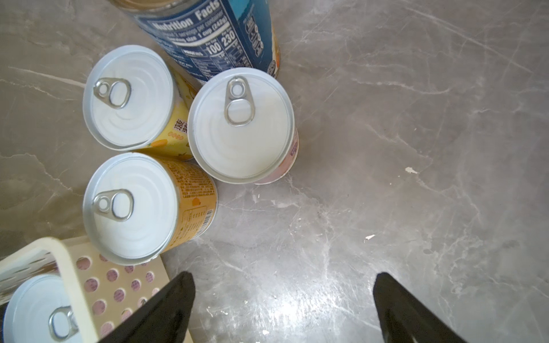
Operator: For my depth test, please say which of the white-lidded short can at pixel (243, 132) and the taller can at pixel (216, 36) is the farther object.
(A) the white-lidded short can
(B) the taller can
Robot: A
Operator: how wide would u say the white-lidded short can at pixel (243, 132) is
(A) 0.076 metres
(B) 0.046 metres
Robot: A
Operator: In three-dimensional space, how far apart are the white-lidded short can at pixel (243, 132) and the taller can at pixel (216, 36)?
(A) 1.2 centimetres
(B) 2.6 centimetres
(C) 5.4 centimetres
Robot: C
